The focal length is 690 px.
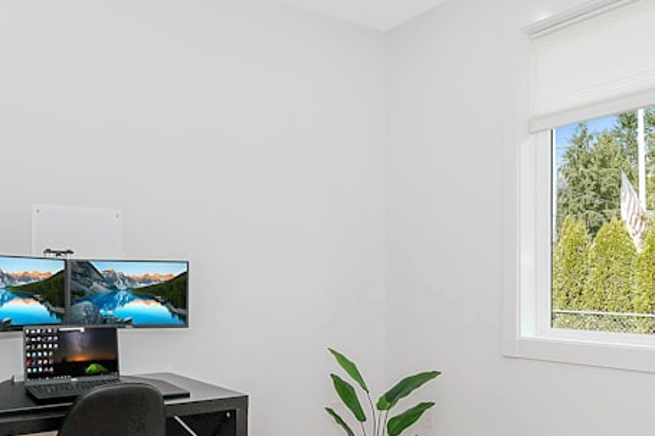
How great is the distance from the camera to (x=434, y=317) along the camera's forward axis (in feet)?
12.7

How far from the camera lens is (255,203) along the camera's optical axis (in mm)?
3722

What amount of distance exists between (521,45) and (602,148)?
657mm

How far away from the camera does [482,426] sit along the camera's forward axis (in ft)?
11.5

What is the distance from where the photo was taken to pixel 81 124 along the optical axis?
3182mm

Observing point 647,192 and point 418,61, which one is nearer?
point 647,192

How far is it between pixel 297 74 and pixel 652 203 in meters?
1.96

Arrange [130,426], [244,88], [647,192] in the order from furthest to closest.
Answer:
[244,88]
[647,192]
[130,426]

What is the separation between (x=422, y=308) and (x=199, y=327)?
4.27ft

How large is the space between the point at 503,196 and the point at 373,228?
969 millimetres

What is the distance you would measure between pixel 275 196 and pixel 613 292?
178cm

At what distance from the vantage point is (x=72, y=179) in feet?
10.3

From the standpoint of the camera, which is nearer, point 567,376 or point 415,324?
point 567,376

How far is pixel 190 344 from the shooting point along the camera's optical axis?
340 cm

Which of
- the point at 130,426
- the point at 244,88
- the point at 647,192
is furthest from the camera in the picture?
the point at 244,88

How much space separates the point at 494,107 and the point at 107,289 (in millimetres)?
2109

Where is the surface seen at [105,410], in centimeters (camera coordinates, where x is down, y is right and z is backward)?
(62, -71, -214)

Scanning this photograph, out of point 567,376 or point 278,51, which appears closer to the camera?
point 567,376

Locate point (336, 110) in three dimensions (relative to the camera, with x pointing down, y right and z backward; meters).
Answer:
(-0.62, 0.04, -4.10)

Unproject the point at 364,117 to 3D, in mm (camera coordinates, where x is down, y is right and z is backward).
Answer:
(-595, 220, -4238)

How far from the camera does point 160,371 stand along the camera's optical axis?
328cm

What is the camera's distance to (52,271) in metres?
2.89

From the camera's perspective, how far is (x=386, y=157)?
430 centimetres
